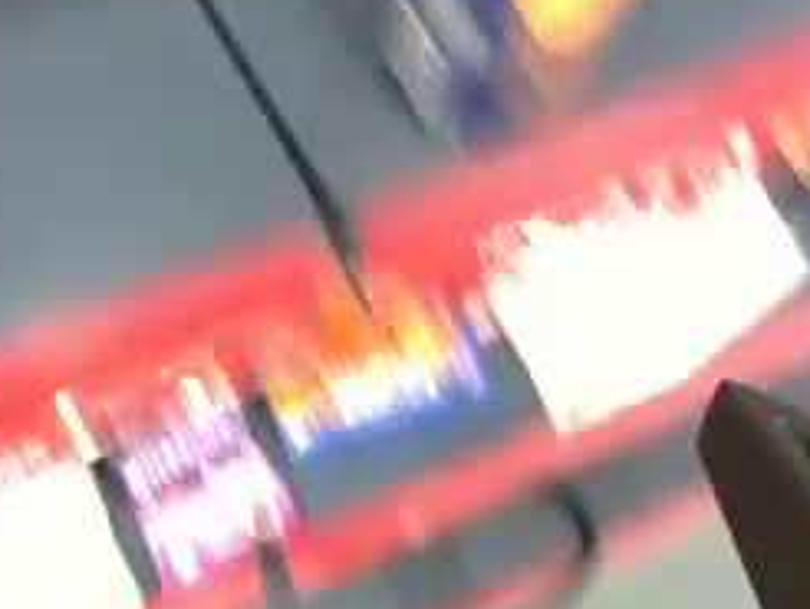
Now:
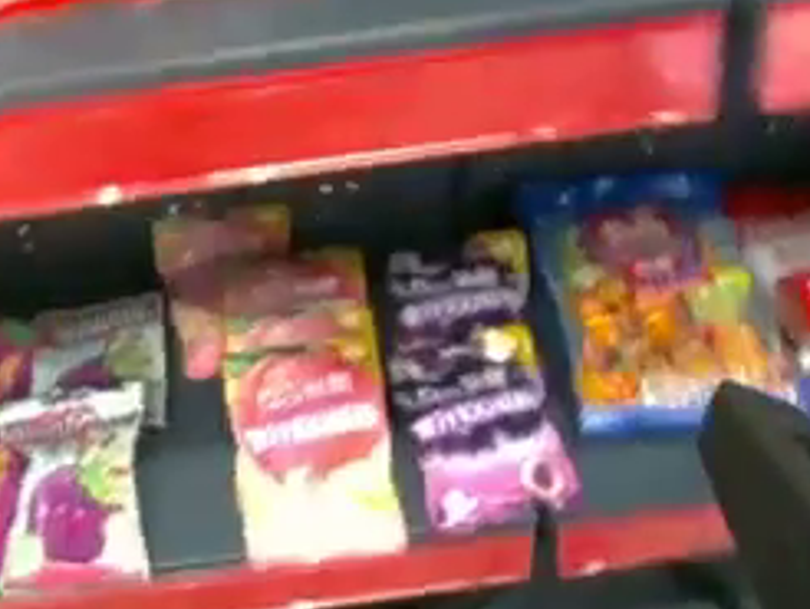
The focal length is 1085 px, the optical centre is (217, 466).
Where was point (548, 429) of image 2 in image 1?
[259, 466]
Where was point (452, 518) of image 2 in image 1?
[185, 581]
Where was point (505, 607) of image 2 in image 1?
hidden
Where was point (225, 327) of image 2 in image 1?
out of view
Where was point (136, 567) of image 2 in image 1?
out of view
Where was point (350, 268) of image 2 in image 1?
hidden
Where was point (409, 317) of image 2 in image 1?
hidden
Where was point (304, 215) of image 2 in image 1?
out of view
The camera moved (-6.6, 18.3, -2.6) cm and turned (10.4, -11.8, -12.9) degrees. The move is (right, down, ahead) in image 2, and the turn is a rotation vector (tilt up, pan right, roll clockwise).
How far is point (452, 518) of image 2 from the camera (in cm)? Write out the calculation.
Same point in image 1: (185, 581)
Lens distortion: small
Corrected for the turn = (185, 581) rotated by (-10.4, 11.8, 12.9) degrees = (363, 803)
Disparity in y = 803 − 518 = 285 px
Pixels from centre = 803 − 466 = 337 px
Depth = (focal length × move down − pixels from centre × move ahead) ÷ disparity = (1085 × 18.3 − 337 × (-2.6)) ÷ 285 = (19855.5 − (-876.2)) ÷ 285 = 20731.7 ÷ 285 = 72.7 cm
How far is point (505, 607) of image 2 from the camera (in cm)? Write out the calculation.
Same point in image 1: hidden, so can't triangulate
Estimated depth ≈ 110.3 cm
